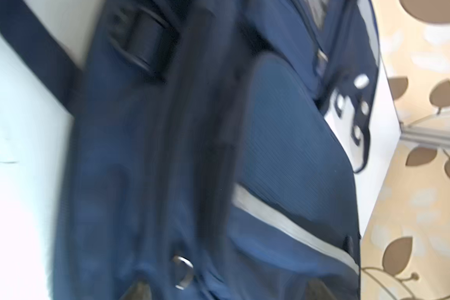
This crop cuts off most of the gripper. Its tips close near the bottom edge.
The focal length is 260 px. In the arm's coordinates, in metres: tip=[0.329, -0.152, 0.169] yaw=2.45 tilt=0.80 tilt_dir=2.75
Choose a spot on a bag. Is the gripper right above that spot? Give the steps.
Bag: pixel (255, 82)
Spot straight below the gripper: (86, 181)
Offset right in the image ≈ 0.073 m
Offset up in the image ≈ 0.069 m
Image right, in the arm's axes = (cos(yaw), sin(yaw)) = (cos(2.45), sin(2.45)) = (-0.770, 0.638)
Image up, in the arm's axes = (-sin(yaw), cos(yaw)) = (-0.638, -0.770)
Move = offset right · image right + offset up · image up = 0.073 · (-0.770, 0.638) + 0.069 · (-0.638, -0.770) = (-0.100, -0.007) m
Target = tip + move = (0.329, -0.152) + (-0.100, -0.007) = (0.229, -0.159) m
Length of the move = √((-0.100)² + (-0.007)²) = 0.100 m
Lined up (within 0.02 m)? 0.100 ≥ 0.02, so no
